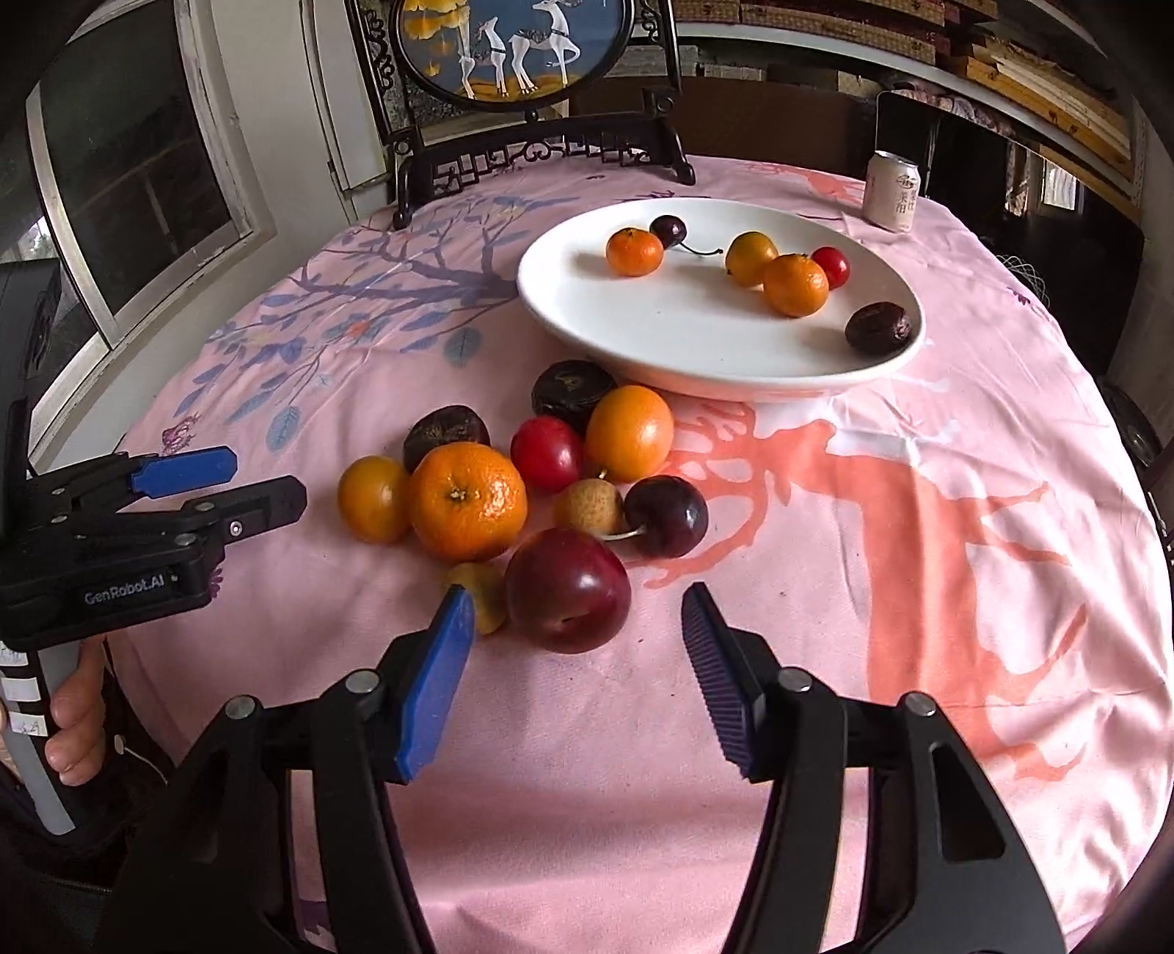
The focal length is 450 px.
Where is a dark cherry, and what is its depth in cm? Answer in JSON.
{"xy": [666, 508], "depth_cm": 15.1}
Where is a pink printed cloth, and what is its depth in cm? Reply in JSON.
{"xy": [947, 528], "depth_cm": 14.8}
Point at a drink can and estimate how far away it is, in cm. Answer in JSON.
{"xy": [894, 180], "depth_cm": 31.4}
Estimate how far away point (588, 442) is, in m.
0.179
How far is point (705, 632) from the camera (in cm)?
9.6
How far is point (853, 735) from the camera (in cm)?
6.2
